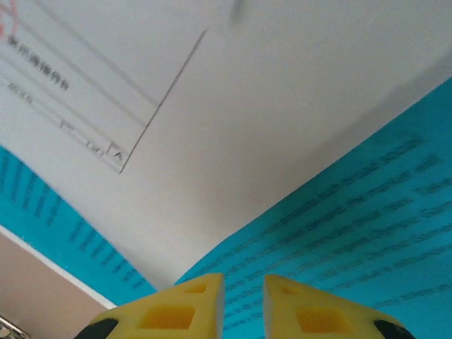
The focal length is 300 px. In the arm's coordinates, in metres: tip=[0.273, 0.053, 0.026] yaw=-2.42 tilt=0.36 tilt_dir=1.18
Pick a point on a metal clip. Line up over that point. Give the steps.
Metal clip: pixel (12, 335)
Spot straight below the gripper: (254, 260)
Offset right in the picture ≈ -0.241 m
Offset up in the picture ≈ -0.209 m
Picture right, in the arm's axes = (cos(yaw), sin(yaw)) = (cos(-2.42), sin(-2.42)) = (-0.751, -0.661)
Picture up, in the arm's axes = (-sin(yaw), cos(yaw)) = (0.661, -0.751)
Move = offset right · picture right + offset up · picture up = -0.241 · (-0.751, -0.661) + (-0.209) · (0.661, -0.751) = (0.043, 0.316) m
Goal = tip + move = (0.273, 0.053) + (0.043, 0.316) = (0.316, 0.369) m
Distance to move = √(0.043² + 0.316²) = 0.319 m
Lined up before the move (within 0.02 m)? 0.319 ≥ 0.02, so no
